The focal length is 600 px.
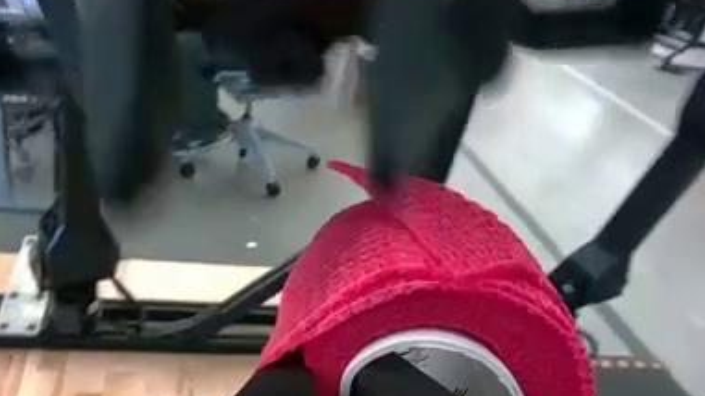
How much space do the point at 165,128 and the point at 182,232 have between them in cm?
222.4

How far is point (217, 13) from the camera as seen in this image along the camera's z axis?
0.473 feet

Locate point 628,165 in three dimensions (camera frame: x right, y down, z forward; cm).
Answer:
(159.4, -17.5, 380.9)

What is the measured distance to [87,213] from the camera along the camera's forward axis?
571 millimetres

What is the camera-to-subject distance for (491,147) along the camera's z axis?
3638mm

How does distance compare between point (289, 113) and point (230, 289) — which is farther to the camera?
point (289, 113)

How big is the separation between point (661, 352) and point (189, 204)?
6.137ft

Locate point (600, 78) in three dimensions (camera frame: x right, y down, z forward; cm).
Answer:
(193.8, -93.0, 519.6)

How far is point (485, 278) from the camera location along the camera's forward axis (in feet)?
0.299

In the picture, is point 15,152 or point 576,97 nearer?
point 15,152

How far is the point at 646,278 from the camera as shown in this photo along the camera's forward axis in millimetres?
2747

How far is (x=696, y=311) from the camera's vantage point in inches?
102.94

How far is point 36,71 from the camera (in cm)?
16.1

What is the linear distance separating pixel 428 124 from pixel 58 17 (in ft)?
0.291

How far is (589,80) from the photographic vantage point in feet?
16.763

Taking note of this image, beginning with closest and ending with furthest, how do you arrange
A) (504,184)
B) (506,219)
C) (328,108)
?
(506,219)
(504,184)
(328,108)

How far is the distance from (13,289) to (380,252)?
0.704 meters
